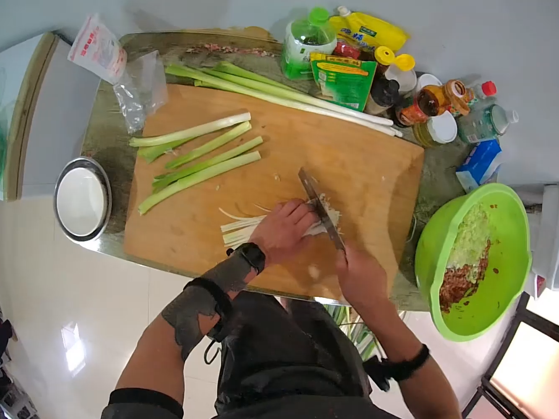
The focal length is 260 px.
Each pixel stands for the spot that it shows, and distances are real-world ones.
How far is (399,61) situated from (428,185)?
323mm

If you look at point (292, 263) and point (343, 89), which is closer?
point (343, 89)

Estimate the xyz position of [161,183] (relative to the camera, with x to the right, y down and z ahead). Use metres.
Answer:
(-0.252, -0.057, 0.511)

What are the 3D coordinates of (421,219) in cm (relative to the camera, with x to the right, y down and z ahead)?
(35.7, 2.3, 58.0)

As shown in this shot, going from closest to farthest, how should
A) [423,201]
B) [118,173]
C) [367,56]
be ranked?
[367,56]
[118,173]
[423,201]

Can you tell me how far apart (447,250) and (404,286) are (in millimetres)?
212

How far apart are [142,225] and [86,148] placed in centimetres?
27.7

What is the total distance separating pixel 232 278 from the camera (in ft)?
1.334

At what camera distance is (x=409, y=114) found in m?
0.489

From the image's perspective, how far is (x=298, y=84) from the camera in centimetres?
54.8

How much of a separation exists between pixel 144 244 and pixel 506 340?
2764 millimetres

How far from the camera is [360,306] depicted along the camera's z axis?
15.54 inches

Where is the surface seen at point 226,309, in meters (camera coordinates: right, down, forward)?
(-0.083, 0.155, 0.376)

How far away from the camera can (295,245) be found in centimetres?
48.1

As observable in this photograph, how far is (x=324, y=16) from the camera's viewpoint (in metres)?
0.336

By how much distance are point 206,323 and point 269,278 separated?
0.226 m

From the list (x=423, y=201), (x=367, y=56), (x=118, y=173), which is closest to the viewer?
(x=367, y=56)

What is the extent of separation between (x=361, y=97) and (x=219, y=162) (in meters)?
0.325

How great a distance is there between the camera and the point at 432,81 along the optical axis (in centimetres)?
46.5

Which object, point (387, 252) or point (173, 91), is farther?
point (387, 252)

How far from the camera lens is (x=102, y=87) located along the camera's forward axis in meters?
0.526

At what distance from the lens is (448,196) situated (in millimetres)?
598
